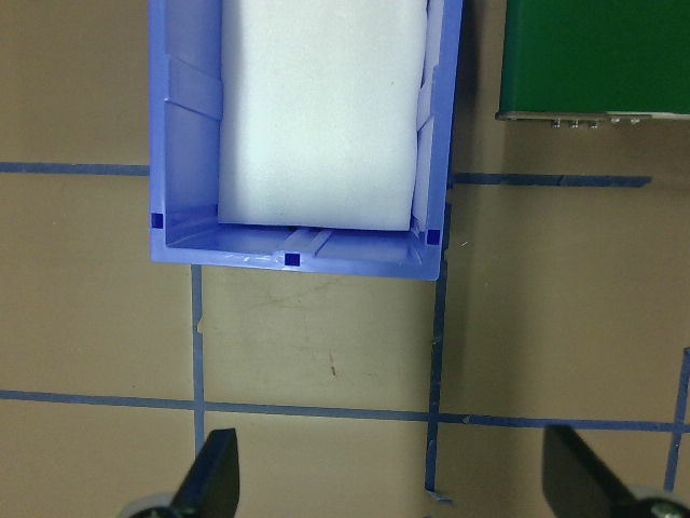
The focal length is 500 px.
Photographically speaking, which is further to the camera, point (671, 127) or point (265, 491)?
point (265, 491)

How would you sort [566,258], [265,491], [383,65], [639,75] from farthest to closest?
[265,491], [566,258], [383,65], [639,75]

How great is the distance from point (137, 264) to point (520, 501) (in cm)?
45.6

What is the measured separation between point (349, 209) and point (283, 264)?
11.8 centimetres

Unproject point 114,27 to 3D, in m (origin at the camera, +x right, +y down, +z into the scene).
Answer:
(-0.216, -0.214, 0.458)

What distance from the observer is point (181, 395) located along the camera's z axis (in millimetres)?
517

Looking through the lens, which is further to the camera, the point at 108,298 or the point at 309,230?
the point at 108,298

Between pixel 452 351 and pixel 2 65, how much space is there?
510mm

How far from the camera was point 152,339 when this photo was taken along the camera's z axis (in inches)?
20.02

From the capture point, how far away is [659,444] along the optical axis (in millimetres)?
490

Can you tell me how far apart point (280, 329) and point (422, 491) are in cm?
22.4

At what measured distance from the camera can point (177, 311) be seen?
1.646 ft

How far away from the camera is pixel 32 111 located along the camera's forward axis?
477 mm

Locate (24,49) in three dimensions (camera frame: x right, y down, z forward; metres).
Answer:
(-0.306, -0.198, 0.467)

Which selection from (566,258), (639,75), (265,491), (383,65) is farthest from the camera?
(265,491)

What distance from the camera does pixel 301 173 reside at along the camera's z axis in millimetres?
438

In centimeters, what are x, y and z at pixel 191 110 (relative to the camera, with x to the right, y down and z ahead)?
(-11.9, -11.2, 37.5)

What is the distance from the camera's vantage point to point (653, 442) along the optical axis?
49.0cm

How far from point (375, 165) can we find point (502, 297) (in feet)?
0.576

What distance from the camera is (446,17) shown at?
0.314 metres

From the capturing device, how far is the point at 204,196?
0.413m

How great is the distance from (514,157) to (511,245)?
8.1cm
